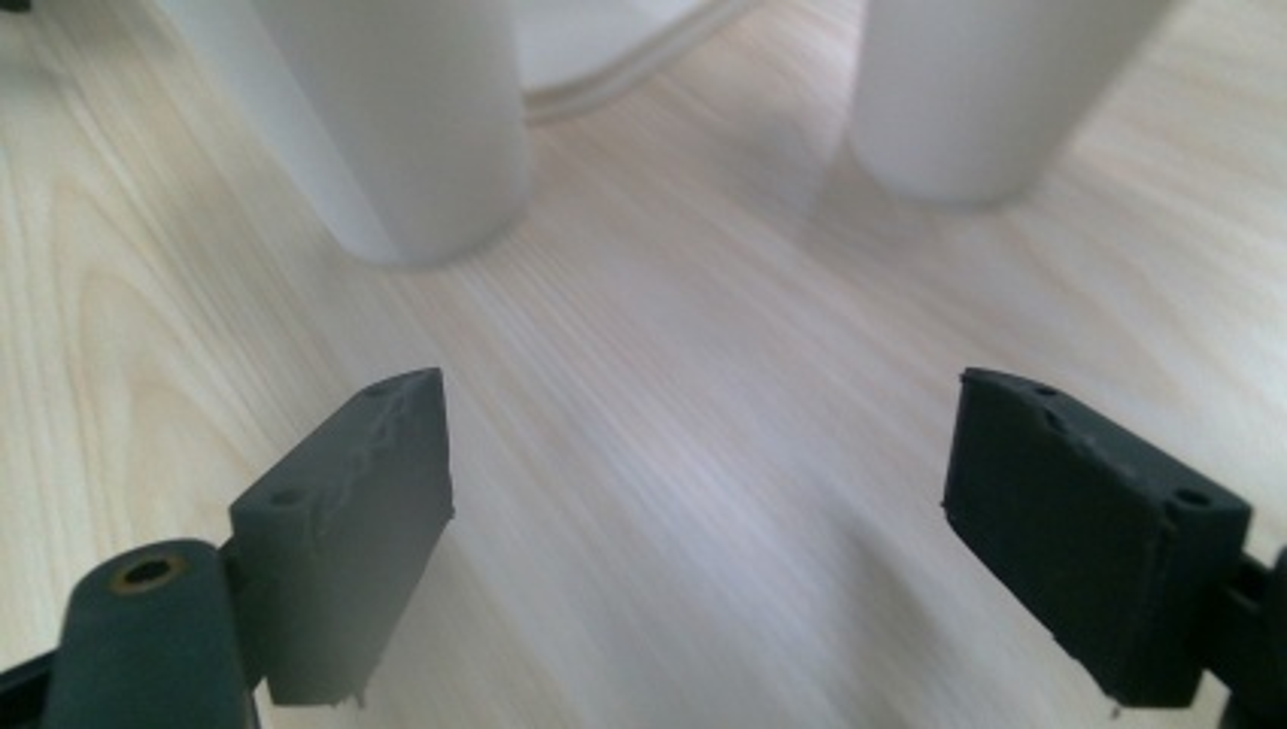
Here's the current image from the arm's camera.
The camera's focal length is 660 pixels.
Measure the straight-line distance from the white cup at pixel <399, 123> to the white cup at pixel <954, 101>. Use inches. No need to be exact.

roughly 5 inches

